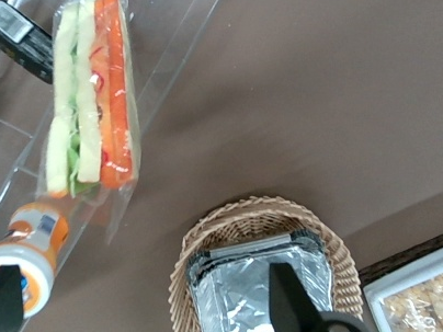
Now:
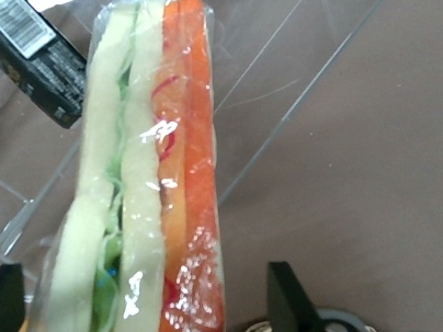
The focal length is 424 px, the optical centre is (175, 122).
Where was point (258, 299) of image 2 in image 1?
[215, 194]
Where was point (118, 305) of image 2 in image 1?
[79, 162]
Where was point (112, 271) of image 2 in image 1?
[76, 150]
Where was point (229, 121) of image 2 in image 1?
[172, 64]
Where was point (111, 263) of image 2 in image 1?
[75, 147]
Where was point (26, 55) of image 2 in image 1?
[16, 41]
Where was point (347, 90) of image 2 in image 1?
[256, 31]
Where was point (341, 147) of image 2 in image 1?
[257, 74]
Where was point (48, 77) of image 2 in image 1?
[32, 53]
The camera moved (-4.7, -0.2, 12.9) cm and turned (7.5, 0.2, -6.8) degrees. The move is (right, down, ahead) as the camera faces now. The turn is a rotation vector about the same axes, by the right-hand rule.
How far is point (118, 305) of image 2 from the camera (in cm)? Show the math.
Match in image 1: (79, 162)
Lens distortion: small
Without the rotation = (79, 162) rotated by (-7.5, -0.2, 6.8) degrees = (68, 207)
Disparity in y = 207 - 305 = -98 px
Pixels from centre = 207 - 122 = 85 px
Depth = (focal length * move down - pixels from centre * move ahead) / disparity = (424 * (-0.2) - 85 * 12.9) / (-98) = (-84.8 - 1096.5) / (-98) = -1181.3 / (-98) = 12.1 cm
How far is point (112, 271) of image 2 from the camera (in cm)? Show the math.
Match in image 1: (76, 150)
Lens distortion: small
Without the rotation = (76, 150) rotated by (-7.5, -0.2, 6.8) degrees = (67, 194)
Disparity in y = 194 - 271 = -77 px
Pixels from centre = 194 - 122 = 72 px
Depth = (focal length * move down - pixels from centre * move ahead) / disparity = (424 * (-0.2) - 72 * 12.9) / (-77) = (-84.8 - 928.8) / (-77) = -1013.6 / (-77) = 13.2 cm
